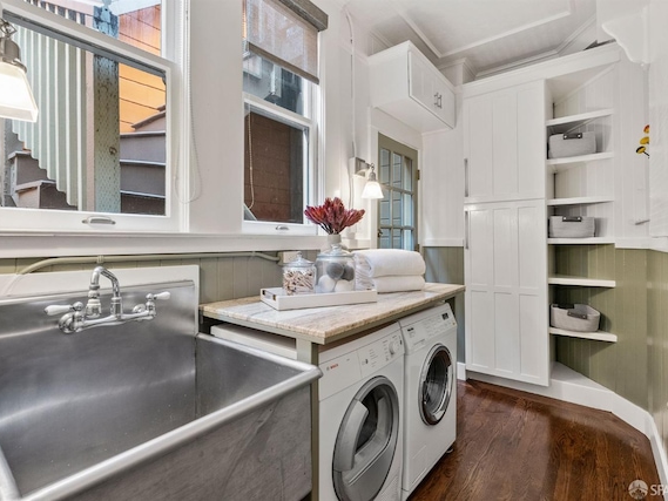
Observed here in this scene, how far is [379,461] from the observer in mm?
1400

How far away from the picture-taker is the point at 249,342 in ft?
4.35

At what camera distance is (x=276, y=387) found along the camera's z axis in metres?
0.95

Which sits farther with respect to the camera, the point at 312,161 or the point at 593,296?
the point at 593,296

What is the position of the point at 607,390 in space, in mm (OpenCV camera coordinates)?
(1967, 1005, 2453)

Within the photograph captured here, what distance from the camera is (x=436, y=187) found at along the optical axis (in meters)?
3.21

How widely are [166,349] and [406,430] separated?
1110mm

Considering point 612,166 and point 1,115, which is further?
point 612,166

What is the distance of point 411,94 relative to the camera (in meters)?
2.43

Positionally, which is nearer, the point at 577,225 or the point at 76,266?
the point at 76,266

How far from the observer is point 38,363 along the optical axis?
1.05 metres

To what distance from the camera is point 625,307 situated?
240 centimetres

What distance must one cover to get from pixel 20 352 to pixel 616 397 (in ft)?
10.8

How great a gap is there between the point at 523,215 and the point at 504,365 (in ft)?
4.00

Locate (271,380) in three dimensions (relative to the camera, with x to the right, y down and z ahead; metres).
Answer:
(-0.21, 0.44, 1.15)

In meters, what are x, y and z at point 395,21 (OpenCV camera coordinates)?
(0.46, -1.72, 2.55)

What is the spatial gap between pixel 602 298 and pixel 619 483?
1308mm

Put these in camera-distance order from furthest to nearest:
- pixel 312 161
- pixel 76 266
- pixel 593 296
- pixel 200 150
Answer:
pixel 593 296
pixel 312 161
pixel 200 150
pixel 76 266

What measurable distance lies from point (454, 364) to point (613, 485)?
904 millimetres

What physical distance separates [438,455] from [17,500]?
182 centimetres

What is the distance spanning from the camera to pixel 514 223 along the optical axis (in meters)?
2.71

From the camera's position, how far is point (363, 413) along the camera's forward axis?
1.24m

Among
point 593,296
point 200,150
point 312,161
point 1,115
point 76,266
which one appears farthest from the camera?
point 593,296
